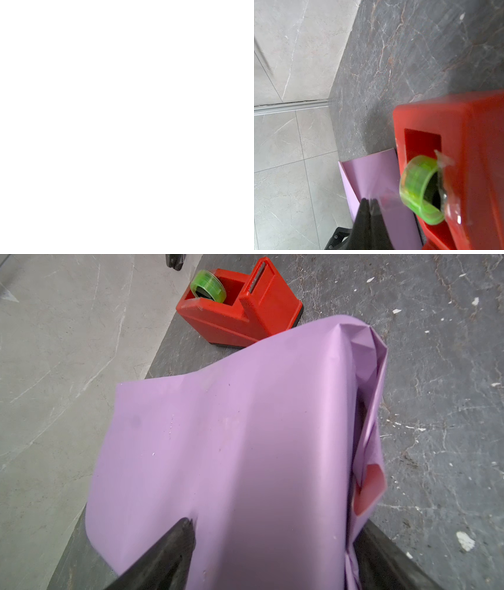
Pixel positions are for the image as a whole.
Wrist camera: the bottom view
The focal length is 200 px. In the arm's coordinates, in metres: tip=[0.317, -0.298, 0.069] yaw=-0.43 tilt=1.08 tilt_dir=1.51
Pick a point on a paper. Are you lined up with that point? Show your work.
Paper: at (251, 441)
Going straight down, the gripper lands at: (272, 533)
Offset right in the picture ≈ 0.004 m
Offset up in the picture ≈ 0.035 m
Picture right, in the arm's axes = (cos(yaw), sin(yaw)) = (cos(-0.43), sin(-0.43)) = (0.909, -0.417)
Picture up, in the arm's axes = (-sin(yaw), cos(yaw)) = (0.417, 0.909)
Move = offset right × picture right + offset up × picture up = 0.004 × (0.909, -0.417) + 0.035 × (0.417, 0.909) = (0.018, 0.030) m
Target = tip + move = (0.317, -0.298) + (0.018, 0.030) = (0.335, -0.268) m
Distance to move = √(0.018² + 0.030²) = 0.035 m
Lined up (within 0.02 m)? 0.035 ≥ 0.02, so no
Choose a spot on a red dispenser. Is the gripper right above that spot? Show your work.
Red dispenser: at (251, 310)
Going straight down, the gripper lands at: (272, 533)
Offset right in the picture ≈ -0.021 m
Offset up in the picture ≈ 0.174 m
Picture right, in the arm's axes = (cos(yaw), sin(yaw)) = (cos(-0.43), sin(-0.43)) = (0.909, -0.417)
Picture up, in the arm's axes = (-sin(yaw), cos(yaw)) = (0.417, 0.909)
Move = offset right × picture right + offset up × picture up = -0.021 × (0.909, -0.417) + 0.174 × (0.417, 0.909) = (0.053, 0.167) m
Target = tip + move = (0.317, -0.298) + (0.053, 0.167) = (0.370, -0.131) m
Distance to move = √(0.053² + 0.167²) = 0.175 m
Lined up (within 0.02 m)? 0.175 ≥ 0.02, so no
